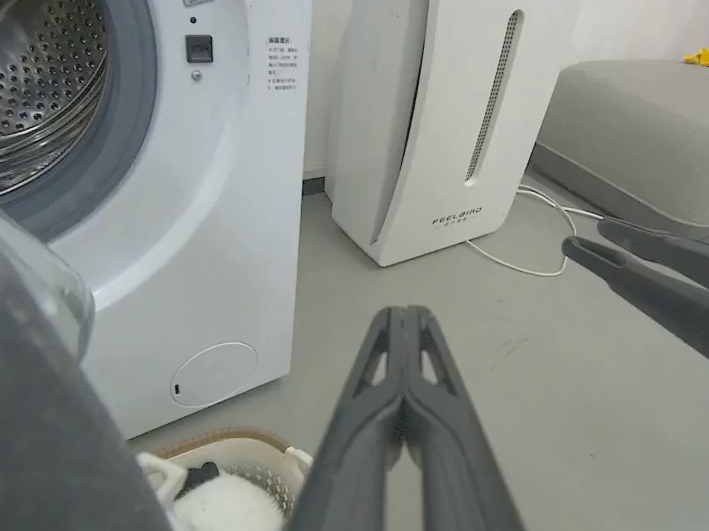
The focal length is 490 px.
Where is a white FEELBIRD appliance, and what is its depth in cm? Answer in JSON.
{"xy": [464, 11], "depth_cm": 70.9}
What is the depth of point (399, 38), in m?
0.754
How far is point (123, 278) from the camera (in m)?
0.481
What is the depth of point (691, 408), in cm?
88.2
